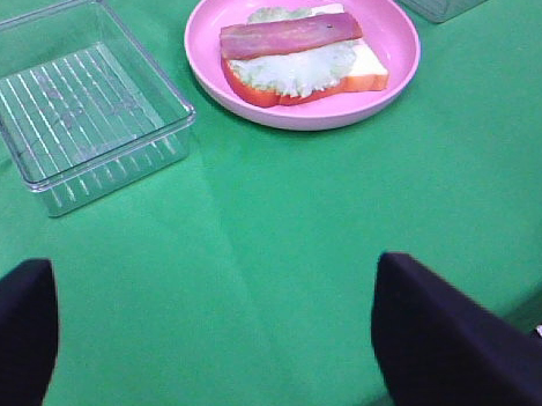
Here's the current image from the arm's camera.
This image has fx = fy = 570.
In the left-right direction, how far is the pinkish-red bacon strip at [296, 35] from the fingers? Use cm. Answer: 8.2cm to the right, more or less.
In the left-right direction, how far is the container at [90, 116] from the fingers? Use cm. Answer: 10.1cm to the left, more or less.
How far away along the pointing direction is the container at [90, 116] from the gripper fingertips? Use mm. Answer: The container at [90, 116] is 374mm ahead.
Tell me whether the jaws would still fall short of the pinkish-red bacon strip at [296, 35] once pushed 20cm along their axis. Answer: Yes
